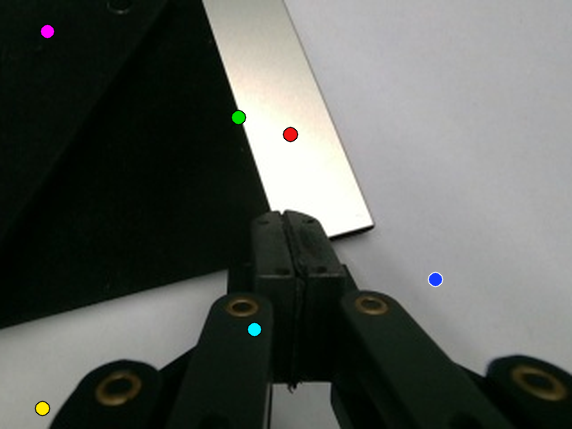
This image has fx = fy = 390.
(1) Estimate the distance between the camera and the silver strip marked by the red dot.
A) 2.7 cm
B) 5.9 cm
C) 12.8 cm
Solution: C)
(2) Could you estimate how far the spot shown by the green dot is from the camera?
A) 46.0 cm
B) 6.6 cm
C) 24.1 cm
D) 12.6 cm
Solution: D)
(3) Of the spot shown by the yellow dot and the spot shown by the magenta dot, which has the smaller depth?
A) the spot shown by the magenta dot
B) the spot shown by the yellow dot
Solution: B)
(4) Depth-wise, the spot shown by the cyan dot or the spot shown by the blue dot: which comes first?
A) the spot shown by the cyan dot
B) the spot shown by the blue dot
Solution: A)
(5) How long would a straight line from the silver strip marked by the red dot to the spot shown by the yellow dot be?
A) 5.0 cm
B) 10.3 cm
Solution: B)
